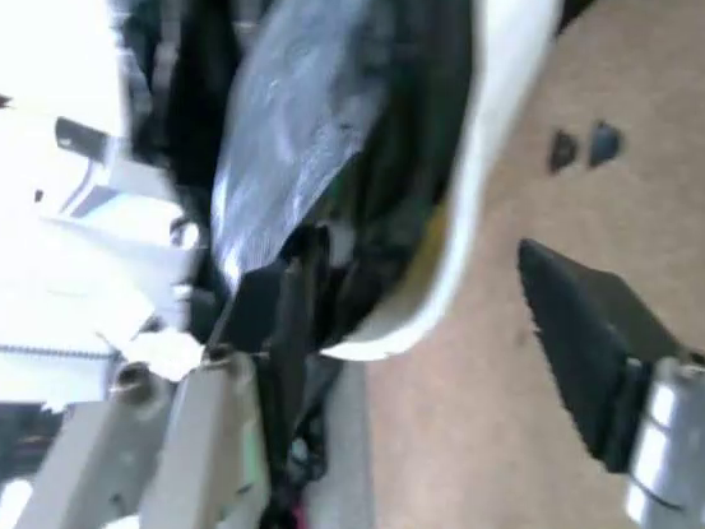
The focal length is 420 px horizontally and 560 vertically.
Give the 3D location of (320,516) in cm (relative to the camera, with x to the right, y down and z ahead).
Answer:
(-6.9, 41.2, 90.0)

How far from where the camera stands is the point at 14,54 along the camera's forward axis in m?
0.566

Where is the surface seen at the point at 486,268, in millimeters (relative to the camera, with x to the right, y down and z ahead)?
(213, 4, 648)

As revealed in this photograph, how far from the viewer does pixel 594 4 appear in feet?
1.784

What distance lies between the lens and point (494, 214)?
646mm

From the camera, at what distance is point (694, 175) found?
42.7 cm

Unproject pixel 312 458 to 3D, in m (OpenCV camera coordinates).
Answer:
(-0.083, 0.309, 0.883)

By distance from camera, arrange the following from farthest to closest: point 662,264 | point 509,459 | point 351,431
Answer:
point 351,431, point 509,459, point 662,264

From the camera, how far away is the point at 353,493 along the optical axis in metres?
0.821

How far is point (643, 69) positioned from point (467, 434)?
0.439 meters

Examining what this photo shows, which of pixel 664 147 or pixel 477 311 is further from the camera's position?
pixel 477 311

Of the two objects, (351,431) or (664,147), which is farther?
(351,431)

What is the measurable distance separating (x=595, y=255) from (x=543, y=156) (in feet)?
0.460

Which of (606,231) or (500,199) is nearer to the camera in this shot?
(606,231)

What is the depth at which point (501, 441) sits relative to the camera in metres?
0.576

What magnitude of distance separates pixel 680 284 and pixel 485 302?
0.260m

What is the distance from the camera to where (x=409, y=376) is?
0.751 metres

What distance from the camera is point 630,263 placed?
1.538 feet

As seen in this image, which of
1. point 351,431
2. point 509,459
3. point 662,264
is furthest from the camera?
point 351,431

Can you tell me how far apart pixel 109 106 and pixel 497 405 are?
2.237 feet

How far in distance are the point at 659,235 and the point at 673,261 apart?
2.8 cm

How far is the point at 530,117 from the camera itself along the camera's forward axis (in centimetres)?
60.9

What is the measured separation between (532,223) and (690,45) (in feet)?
0.772
